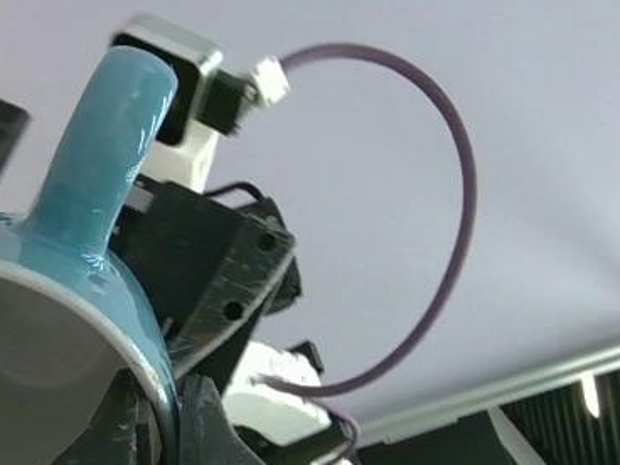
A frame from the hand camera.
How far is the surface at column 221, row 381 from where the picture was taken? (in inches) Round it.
I'd estimate 11 inches.
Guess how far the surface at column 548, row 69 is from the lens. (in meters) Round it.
I'd say 0.90 meters.
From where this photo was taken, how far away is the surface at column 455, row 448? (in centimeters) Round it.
That's 131 centimeters.
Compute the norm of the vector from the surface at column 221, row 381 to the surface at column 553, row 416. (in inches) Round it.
About 181 inches apart.
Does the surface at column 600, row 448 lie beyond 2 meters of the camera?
yes
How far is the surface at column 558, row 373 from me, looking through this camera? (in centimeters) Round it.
That's 102 centimeters.
